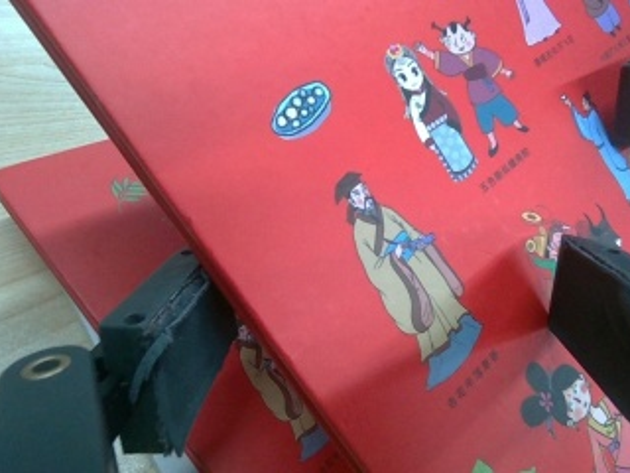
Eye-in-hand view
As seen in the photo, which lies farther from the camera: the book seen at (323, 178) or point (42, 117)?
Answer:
point (42, 117)
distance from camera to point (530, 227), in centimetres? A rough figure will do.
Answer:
10
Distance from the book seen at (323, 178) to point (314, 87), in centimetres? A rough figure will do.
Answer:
2
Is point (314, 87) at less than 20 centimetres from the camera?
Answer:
Yep.
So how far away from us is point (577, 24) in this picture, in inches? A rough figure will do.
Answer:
5
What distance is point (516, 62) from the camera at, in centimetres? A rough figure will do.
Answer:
11
